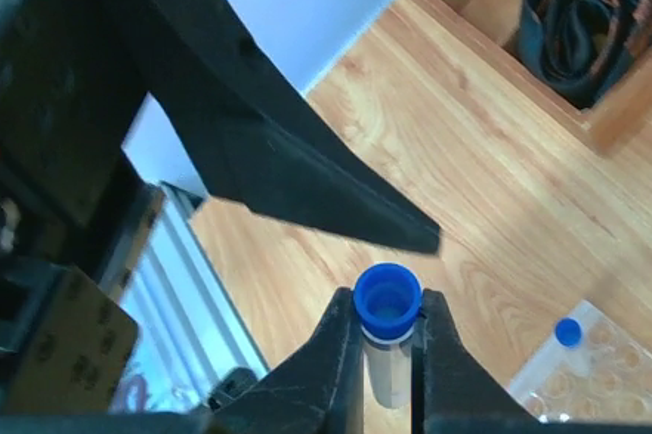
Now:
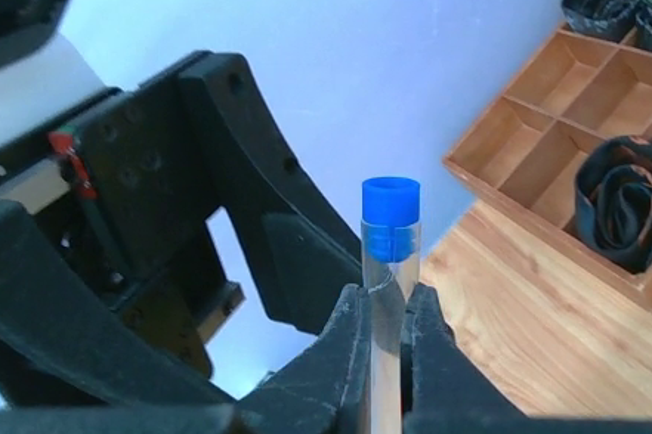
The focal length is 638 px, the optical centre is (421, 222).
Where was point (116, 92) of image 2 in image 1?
moved
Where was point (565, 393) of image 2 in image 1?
[490, 228]
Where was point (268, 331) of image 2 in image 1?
[156, 139]
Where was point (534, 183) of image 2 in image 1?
out of view
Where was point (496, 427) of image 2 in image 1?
on the gripper
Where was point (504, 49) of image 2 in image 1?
out of view
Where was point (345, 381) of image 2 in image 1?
on the gripper
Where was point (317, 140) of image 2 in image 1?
out of view
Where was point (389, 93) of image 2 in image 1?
out of view
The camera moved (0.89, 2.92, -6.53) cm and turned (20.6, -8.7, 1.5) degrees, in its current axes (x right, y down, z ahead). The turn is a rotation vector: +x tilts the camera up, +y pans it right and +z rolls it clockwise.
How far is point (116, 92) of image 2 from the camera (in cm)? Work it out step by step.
Match in image 1: it moved, so can't triangulate
Depth ≈ 18.6 cm
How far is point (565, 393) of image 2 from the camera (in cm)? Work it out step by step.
Match in image 1: (490, 228)
Lens distortion: small
Corrected for the turn = (490, 228) rotated by (-20.6, 8.7, -1.5) degrees = (604, 470)
Shift in y = 470 - 393 = 77 px
Pixels from centre = 470 - 222 = 248 px
Depth = (focal length · move down - pixels from centre · move ahead) / shift = (638 · 2.92 - 248 · (-6.53)) / 77 = (1862.96 - (-1619.44)) / 77 = 3482.4 / 77 = 45.2 cm
